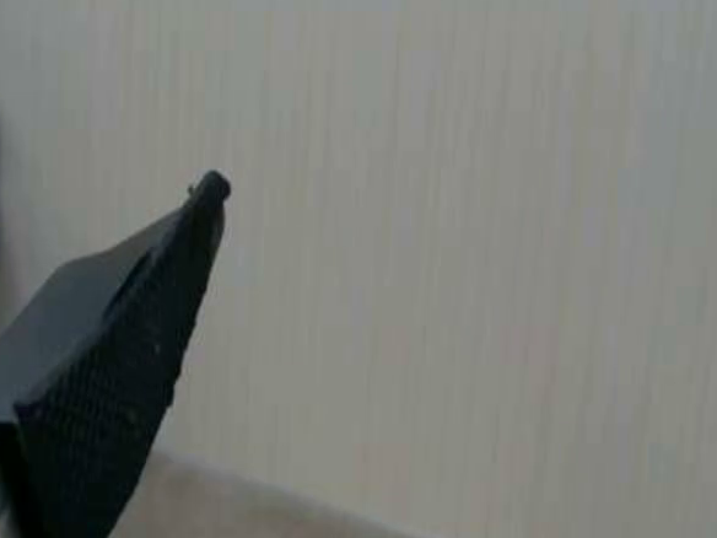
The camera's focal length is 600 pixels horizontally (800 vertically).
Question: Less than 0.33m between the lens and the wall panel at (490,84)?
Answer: no

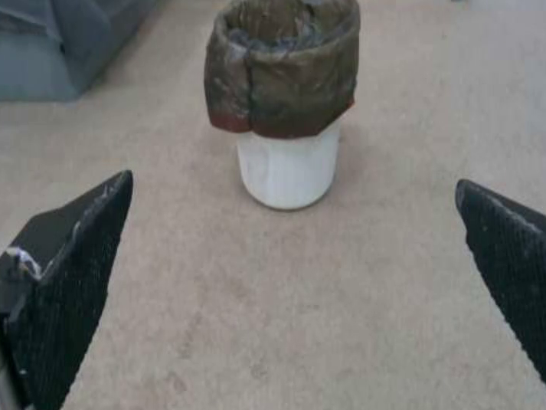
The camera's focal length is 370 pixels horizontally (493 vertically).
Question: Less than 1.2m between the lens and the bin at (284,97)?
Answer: yes

